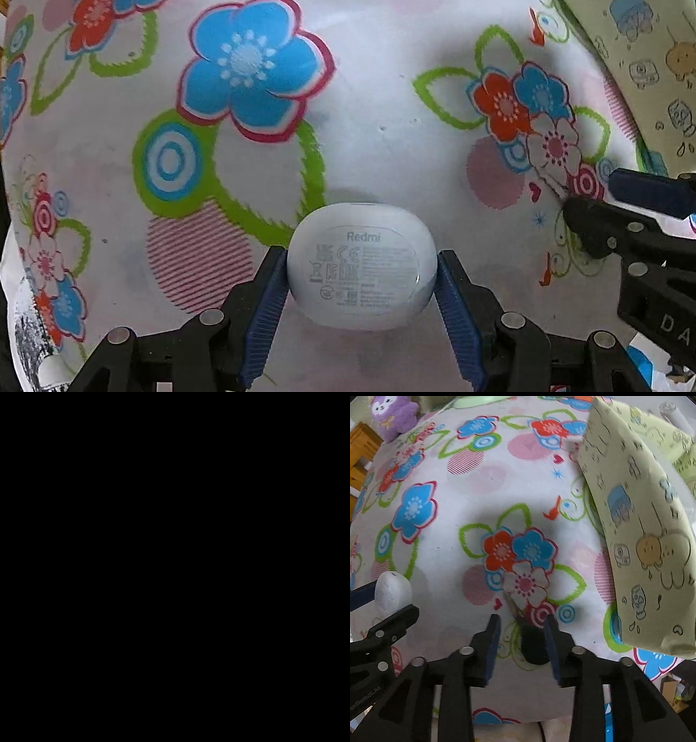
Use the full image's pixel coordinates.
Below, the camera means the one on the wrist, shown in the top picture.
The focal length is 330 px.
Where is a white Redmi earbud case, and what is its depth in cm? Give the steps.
Pixel: (361, 268)
Endpoints: (286, 265), (436, 268)
Size in the image = √((436 − 286)² + (268 − 265)²) = 150 px
True size ≈ 5.1 cm
Depth = focal length × true size / size in the image = 330 × 5.1 / 150 = 11.2 cm
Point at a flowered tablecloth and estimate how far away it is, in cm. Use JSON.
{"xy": [387, 20], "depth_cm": 17.2}
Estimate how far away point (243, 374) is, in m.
0.06
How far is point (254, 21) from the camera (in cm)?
16.7
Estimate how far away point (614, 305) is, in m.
0.15
